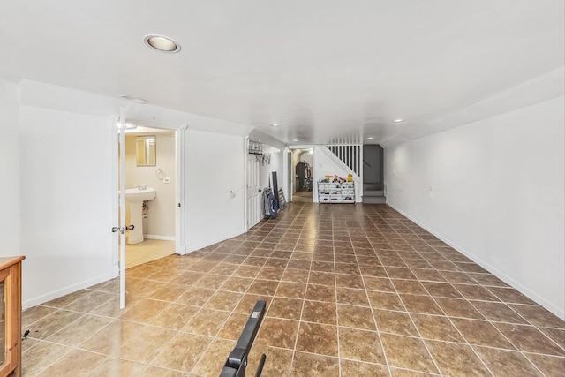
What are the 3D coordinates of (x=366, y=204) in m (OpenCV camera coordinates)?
(3.19, 0.60, 9.08)

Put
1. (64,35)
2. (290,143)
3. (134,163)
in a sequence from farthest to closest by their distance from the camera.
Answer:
(290,143) > (134,163) > (64,35)

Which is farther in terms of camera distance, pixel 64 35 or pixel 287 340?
pixel 287 340

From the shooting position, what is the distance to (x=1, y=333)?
1563mm

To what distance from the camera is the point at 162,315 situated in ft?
7.63

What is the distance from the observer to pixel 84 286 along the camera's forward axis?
2.87 metres

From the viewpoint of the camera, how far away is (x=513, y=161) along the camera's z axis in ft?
9.19

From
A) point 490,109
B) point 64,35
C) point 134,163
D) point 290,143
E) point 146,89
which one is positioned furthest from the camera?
point 290,143

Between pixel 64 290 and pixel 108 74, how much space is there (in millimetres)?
2411

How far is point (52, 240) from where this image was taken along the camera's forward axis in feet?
8.59

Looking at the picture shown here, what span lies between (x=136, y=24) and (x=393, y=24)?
146cm

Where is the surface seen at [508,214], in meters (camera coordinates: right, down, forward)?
(2.71, 0.31, 2.89)

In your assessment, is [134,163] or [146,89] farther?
[134,163]

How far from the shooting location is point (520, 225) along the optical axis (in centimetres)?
271

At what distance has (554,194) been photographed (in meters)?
2.29

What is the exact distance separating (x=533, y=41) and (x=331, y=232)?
14.0 feet

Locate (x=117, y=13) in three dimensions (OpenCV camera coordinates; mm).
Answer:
(-868, -922, 1267)

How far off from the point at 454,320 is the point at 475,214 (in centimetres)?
196

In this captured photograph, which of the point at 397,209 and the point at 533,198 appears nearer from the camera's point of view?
the point at 533,198

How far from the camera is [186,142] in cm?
396

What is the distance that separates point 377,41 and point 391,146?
7.27 metres

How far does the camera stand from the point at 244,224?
5309 millimetres

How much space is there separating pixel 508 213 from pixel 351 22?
120 inches
